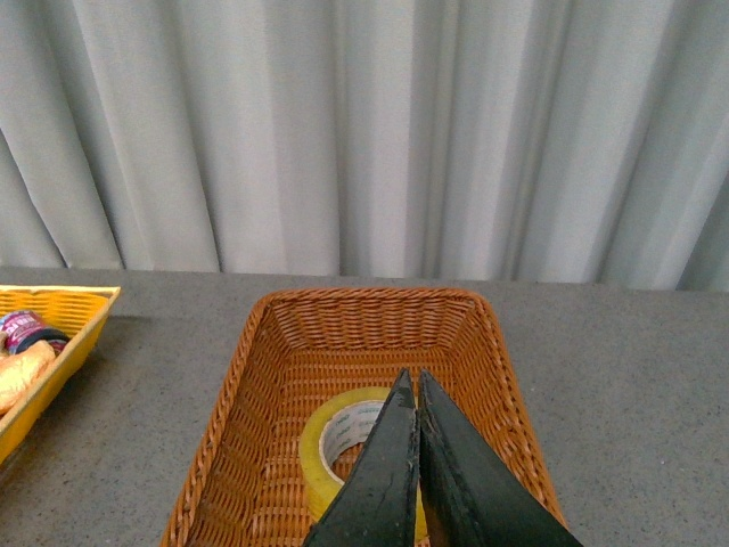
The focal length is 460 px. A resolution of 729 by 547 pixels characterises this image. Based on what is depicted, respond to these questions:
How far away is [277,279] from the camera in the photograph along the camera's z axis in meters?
0.640

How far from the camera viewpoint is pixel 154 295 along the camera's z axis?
605mm

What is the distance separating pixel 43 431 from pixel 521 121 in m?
0.594

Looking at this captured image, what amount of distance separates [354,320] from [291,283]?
17.4 cm

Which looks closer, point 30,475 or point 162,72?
point 30,475

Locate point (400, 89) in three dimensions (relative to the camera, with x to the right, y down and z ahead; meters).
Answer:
(0.040, -0.215, 0.512)

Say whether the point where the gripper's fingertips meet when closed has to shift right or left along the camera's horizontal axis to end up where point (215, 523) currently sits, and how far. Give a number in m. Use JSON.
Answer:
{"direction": "left", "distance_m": 0.109}

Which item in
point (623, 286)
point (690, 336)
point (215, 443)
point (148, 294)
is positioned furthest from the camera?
point (623, 286)

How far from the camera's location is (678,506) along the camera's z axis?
0.357m

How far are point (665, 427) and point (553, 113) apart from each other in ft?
1.224

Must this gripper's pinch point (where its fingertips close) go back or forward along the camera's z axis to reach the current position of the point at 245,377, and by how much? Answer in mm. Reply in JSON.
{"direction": "forward", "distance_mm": 296}

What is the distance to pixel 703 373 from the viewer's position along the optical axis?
1.587ft

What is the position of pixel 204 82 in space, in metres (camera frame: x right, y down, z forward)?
(-0.190, -0.232, 0.532)

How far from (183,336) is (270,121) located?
271 mm

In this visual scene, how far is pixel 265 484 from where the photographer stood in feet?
1.175

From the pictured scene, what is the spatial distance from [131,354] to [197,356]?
7.5 cm

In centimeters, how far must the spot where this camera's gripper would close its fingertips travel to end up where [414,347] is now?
40.0

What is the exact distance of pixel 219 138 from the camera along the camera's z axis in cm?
56.6

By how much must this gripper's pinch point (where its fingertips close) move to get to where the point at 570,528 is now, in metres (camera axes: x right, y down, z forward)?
(0.148, 0.167, 0.241)

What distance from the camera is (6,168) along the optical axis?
0.564m

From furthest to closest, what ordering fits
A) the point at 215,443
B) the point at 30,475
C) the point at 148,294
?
the point at 148,294, the point at 30,475, the point at 215,443

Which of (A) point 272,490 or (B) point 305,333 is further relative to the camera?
(B) point 305,333

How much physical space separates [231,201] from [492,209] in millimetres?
344

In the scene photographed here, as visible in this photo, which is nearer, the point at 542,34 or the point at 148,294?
the point at 542,34

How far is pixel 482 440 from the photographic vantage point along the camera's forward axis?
3.01 inches

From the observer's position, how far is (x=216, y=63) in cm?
51.4

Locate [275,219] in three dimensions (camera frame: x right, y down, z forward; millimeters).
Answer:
(-119, -79, 600)
